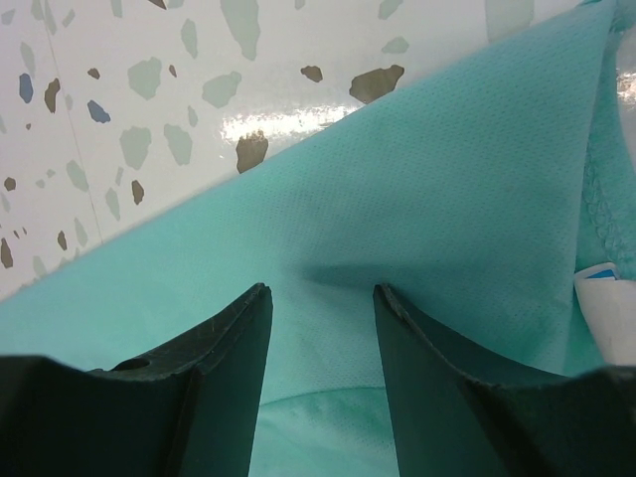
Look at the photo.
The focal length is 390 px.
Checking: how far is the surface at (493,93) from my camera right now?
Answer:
4.4 inches from the camera.
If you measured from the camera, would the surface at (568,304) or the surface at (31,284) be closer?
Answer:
The surface at (568,304).
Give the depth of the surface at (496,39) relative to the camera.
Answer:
Maybe 4.4 inches.
